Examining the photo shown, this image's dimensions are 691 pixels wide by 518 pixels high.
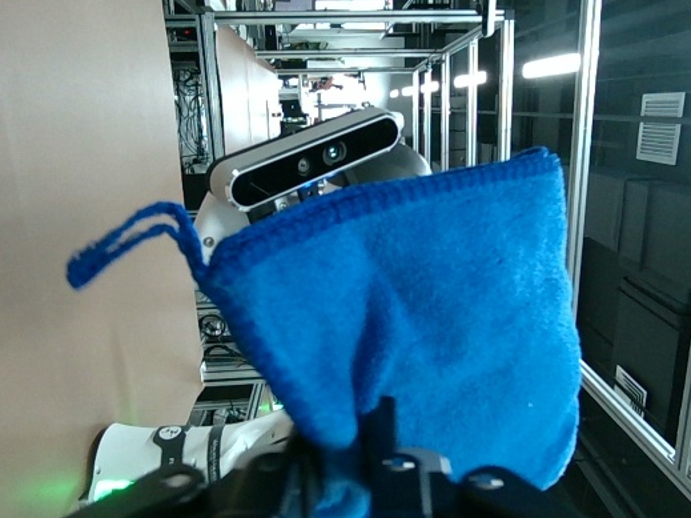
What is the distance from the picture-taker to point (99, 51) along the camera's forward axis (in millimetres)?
942

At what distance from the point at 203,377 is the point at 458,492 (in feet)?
5.054

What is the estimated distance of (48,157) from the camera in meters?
0.766

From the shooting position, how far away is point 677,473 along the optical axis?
3.326 feet

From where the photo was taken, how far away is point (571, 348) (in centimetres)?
16.0

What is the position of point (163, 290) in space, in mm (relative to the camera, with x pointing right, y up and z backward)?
(-427, -75, -1245)

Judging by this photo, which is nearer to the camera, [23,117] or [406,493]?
[406,493]

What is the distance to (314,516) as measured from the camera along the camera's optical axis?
0.438 ft

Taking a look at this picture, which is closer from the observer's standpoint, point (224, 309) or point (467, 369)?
point (224, 309)

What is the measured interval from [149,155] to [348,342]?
1152 millimetres

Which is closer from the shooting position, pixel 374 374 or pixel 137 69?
pixel 374 374

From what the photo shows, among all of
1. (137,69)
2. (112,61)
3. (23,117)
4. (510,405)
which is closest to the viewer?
(510,405)

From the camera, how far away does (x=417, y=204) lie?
0.433 feet

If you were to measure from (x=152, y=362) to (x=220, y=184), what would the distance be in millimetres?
976

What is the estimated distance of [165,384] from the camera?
4.044 feet

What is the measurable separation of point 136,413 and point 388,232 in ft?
3.471

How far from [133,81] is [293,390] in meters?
1.141

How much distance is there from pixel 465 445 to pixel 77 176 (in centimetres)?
85.6

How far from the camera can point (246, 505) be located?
0.106 meters

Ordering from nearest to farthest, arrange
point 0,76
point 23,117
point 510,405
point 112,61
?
point 510,405 < point 0,76 < point 23,117 < point 112,61

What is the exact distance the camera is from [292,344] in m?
0.121

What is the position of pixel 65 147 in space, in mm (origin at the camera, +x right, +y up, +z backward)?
(-426, 171, -812)

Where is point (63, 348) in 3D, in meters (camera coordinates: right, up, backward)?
(-0.417, -0.132, -0.793)
